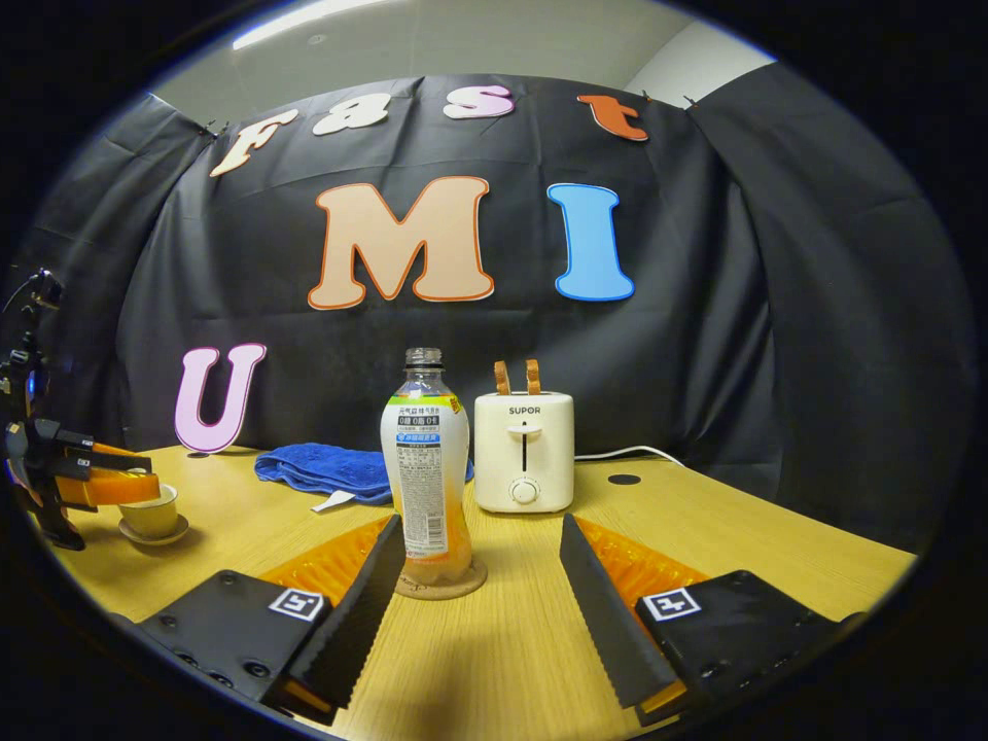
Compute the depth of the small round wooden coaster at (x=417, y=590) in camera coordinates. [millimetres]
211 mm

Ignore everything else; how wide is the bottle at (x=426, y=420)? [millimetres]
55 mm

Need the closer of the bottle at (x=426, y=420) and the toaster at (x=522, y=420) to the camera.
the bottle

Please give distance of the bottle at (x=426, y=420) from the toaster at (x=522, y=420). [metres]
0.20 m

